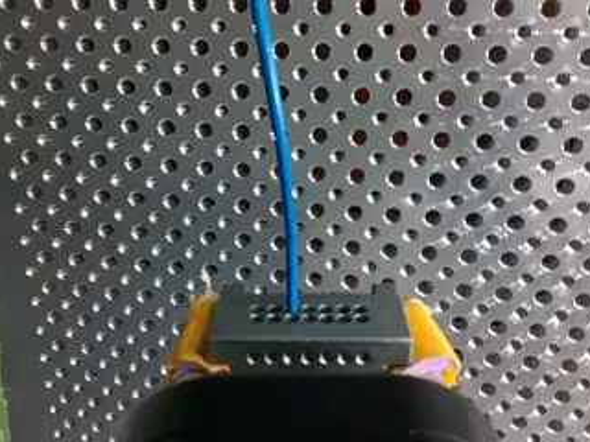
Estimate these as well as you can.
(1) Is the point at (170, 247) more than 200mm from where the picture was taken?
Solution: Yes
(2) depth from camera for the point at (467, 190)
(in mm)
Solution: 278mm
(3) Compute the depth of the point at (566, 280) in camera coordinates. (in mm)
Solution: 285mm
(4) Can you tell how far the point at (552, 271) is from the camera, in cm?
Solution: 28.5cm
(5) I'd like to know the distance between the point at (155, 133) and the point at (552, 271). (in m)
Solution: 0.218m
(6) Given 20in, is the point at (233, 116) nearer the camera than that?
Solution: Yes
